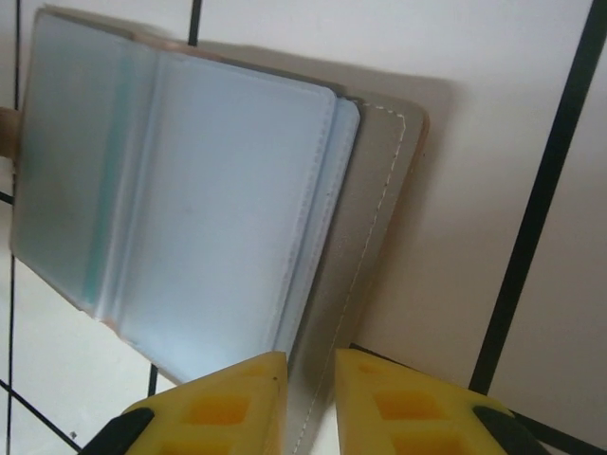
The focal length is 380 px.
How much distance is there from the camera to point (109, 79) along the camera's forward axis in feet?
0.386

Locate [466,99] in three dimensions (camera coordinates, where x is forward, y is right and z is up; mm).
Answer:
(79, 34, 28)

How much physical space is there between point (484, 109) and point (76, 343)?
173 millimetres

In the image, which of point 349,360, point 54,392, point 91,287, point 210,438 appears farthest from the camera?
point 54,392

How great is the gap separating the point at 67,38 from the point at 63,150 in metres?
0.038

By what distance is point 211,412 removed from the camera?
0.235 ft

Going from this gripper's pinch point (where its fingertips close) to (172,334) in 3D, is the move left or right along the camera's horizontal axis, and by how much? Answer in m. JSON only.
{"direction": "left", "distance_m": 0.043}

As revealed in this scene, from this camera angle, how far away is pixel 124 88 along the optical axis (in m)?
0.115

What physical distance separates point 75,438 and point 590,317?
0.200 meters

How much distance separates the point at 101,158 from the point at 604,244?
13.6 cm

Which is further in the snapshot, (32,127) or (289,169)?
(32,127)

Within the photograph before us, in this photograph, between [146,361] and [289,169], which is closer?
[289,169]

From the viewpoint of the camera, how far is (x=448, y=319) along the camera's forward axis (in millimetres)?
85

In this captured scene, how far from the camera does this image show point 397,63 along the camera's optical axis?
85mm

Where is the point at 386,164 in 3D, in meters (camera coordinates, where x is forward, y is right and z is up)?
(0.082, 0.018, 0.015)

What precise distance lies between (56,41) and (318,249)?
12.2 cm

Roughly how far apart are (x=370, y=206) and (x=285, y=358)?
0.042 meters

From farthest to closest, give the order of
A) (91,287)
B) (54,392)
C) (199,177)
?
1. (54,392)
2. (91,287)
3. (199,177)

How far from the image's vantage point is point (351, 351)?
0.284 feet

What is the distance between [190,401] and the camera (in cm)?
6.8

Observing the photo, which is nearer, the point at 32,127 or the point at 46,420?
the point at 32,127

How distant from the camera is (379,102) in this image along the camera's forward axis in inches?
3.29

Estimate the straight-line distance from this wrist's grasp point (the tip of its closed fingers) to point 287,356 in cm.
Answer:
0.8

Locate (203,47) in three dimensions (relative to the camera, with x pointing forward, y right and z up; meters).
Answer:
(0.110, -0.030, 0.054)

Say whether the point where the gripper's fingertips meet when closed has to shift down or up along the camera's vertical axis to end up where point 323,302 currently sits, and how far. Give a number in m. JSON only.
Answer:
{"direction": "up", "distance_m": 0.017}

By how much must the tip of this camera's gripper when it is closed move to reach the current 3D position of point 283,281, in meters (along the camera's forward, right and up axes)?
(0.001, -0.007, 0.022)

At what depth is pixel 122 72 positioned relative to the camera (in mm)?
115
